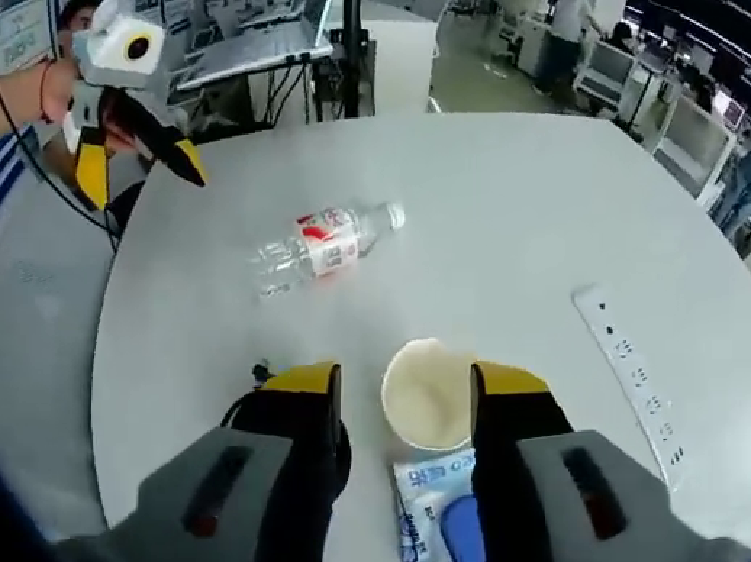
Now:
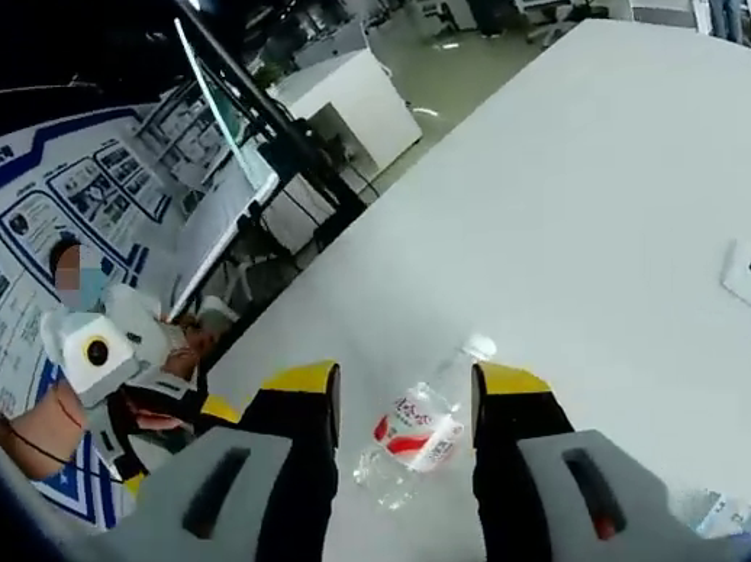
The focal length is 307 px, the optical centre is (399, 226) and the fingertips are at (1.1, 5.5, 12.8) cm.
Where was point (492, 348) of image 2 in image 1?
[403, 220]
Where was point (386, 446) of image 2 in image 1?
[302, 230]
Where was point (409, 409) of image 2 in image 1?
[333, 214]
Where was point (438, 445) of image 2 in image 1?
[335, 249]
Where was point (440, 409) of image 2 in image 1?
[353, 229]
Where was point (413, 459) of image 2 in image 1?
[314, 249]
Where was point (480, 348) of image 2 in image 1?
[397, 214]
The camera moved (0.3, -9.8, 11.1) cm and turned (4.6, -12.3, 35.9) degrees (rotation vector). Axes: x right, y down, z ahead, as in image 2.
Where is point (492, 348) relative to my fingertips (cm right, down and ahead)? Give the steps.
Match in image 1: (403, 220)
Lens distortion: too large to triangulate
Depth by eye: about 21.5 cm
Right of the camera: about 7.2 cm
Down from the camera: about 9.4 cm
Offset = (right, down, depth) - fingertips = (7.2, 9.4, 21.5) - (1.1, 5.5, 12.8) = (6.1, 3.9, 8.7) cm
Between the fingers? no
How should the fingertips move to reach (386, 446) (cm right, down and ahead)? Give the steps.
Match in image 1: (302, 230)
Lens distortion: too large to triangulate
Depth by eye: about 17.8 cm
Right of the camera: about -0.9 cm
Down from the camera: about 15.9 cm
Offset = (right, down, depth) - fingertips = (-0.9, 15.9, 17.8) - (1.1, 5.5, 12.8) = (-2.0, 10.4, 5.0) cm
Between the fingers? no
